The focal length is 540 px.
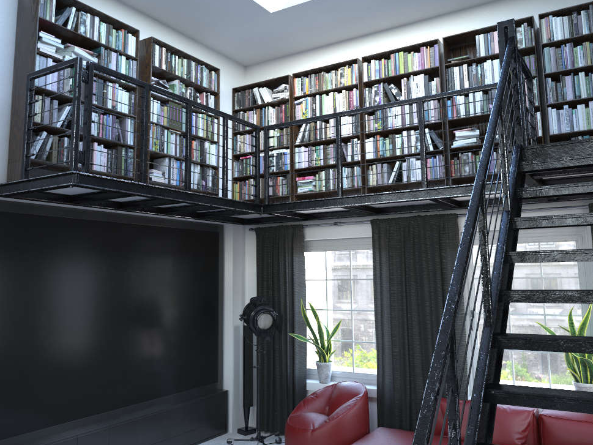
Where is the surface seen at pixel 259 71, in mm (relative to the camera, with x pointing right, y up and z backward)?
(-484, 1961, -6955)

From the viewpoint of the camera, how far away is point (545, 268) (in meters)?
5.13

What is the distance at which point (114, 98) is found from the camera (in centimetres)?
487

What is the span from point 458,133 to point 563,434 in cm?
276

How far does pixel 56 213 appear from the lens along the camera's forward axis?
4769 millimetres

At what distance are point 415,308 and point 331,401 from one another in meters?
1.26

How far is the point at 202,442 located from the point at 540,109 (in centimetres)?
486

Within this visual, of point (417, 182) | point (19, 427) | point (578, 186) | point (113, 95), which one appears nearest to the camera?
point (578, 186)

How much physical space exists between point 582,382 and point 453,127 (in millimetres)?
2606

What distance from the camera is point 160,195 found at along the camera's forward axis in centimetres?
442

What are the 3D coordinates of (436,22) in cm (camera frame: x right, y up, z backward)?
(150, 215, -572)

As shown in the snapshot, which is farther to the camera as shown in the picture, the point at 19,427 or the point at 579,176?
the point at 19,427

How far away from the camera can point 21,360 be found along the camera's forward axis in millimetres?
4452

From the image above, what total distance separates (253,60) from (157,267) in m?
2.93

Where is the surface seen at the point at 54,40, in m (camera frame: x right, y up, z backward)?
(-1.96, 1.48, -4.36)

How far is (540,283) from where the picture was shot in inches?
203

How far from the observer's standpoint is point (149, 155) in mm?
5395

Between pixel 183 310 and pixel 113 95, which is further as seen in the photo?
pixel 183 310

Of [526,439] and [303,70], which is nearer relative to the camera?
[526,439]

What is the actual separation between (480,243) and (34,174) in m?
3.72

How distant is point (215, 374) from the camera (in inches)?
252

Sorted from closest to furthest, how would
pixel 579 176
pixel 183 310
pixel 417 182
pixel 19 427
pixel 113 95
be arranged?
pixel 579 176, pixel 19 427, pixel 113 95, pixel 417 182, pixel 183 310

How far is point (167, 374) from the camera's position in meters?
5.78
